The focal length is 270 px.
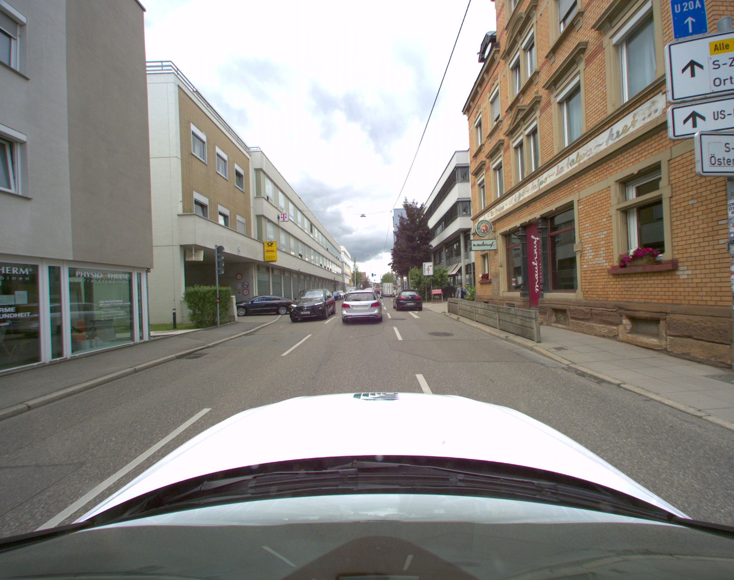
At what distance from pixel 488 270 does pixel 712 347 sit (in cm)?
961

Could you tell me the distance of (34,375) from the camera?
218 inches

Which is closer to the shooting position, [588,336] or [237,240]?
[588,336]

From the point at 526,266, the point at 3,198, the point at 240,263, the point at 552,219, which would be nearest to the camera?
the point at 3,198

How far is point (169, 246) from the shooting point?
47.3ft

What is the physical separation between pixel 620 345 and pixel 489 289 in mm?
7867

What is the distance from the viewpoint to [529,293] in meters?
10.6

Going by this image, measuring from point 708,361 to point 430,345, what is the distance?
4977 millimetres

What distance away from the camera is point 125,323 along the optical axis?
9.83 meters

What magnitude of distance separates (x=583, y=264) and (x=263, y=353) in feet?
29.5

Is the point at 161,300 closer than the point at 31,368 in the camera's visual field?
No

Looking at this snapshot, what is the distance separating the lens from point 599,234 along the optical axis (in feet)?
22.9

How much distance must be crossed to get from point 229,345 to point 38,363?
405 cm

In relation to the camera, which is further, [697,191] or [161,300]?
[161,300]

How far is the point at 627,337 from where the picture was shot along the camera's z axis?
622 centimetres

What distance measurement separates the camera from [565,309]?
8.27 meters

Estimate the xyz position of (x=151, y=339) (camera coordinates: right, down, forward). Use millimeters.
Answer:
(-7241, 1671, 9014)

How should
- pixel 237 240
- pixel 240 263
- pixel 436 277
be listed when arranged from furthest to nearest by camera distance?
pixel 436 277 → pixel 240 263 → pixel 237 240

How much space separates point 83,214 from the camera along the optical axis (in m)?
7.47

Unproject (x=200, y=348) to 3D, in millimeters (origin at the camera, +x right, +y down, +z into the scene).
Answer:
(-5195, 1805, 8309)

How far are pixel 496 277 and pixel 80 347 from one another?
49.8 feet

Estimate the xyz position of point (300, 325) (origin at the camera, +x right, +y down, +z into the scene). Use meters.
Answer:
(-3.30, 1.70, 12.74)

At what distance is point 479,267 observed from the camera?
1501 centimetres
